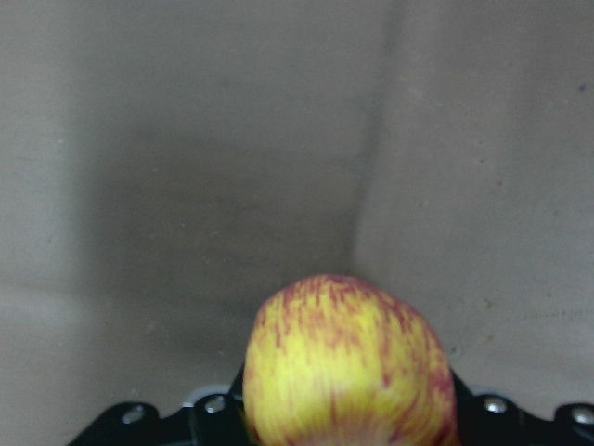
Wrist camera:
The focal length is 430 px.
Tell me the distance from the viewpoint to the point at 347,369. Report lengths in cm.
10.4 centimeters
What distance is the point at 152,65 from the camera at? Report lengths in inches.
5.4 inches
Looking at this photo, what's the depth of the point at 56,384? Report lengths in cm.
16.7 centimeters
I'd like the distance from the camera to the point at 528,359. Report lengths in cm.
15.9 centimeters
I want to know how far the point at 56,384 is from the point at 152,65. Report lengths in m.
0.126 meters
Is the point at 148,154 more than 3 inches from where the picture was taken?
yes
